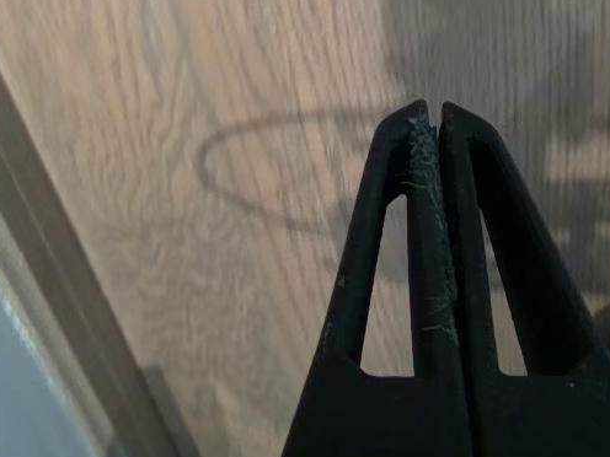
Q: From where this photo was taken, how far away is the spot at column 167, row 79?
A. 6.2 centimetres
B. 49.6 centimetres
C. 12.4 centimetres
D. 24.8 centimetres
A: B
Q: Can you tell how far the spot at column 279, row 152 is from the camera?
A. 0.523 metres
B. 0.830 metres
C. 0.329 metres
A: A
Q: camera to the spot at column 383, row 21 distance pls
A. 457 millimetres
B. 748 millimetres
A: A
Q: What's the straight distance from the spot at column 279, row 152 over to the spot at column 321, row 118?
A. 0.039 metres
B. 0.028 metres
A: A
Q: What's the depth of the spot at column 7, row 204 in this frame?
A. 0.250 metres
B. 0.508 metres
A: B
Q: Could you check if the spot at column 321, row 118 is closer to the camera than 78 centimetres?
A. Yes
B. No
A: A
